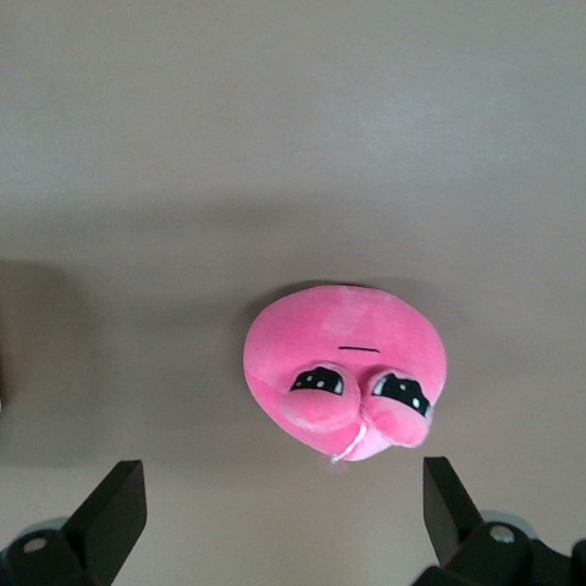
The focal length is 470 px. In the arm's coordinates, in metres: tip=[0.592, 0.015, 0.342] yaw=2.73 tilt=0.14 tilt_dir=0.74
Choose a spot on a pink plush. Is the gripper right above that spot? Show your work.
Pink plush: pixel (346, 363)
Spot straight below the gripper: (321, 271)
Offset right in the image ≈ 0.025 m
Offset up in the image ≈ -0.054 m
Image right, in the arm's axes = (cos(yaw), sin(yaw)) = (cos(2.73), sin(2.73)) = (-0.916, 0.400)
Image up, in the arm's axes = (-sin(yaw), cos(yaw)) = (-0.400, -0.916)
Move = offset right × image right + offset up × image up = 0.025 × (-0.916, 0.400) + (-0.054) × (-0.400, -0.916) = (-0.001, 0.059) m
New position = tip + move = (0.592, 0.015) + (-0.001, 0.059) = (0.591, 0.074) m
Length of the move = √((-0.001)² + 0.059²) = 0.059 m
Lined up (within 0.02 m)? 0.059 ≥ 0.02, so no
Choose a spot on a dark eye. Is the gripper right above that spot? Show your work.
Dark eye: pixel (401, 390)
Spot straight below the gripper: (321, 271)
Offset right in the image ≈ 0.066 m
Offset up in the image ≈ -0.062 m
Image right, in the arm's axes = (cos(yaw), sin(yaw)) = (cos(2.73), sin(2.73)) = (-0.916, 0.400)
Image up, in the arm's axes = (-sin(yaw), cos(yaw)) = (-0.400, -0.916)
Move = offset right × image right + offset up × image up = 0.066 × (-0.916, 0.400) + (-0.062) × (-0.400, -0.916) = (-0.036, 0.083) m
New position = tip + move = (0.592, 0.015) + (-0.036, 0.083) = (0.556, 0.098) m
Length of the move = √((-0.036)² + 0.083²) = 0.090 m
Lined up (within 0.02 m)? 0.090 ≥ 0.02, so no
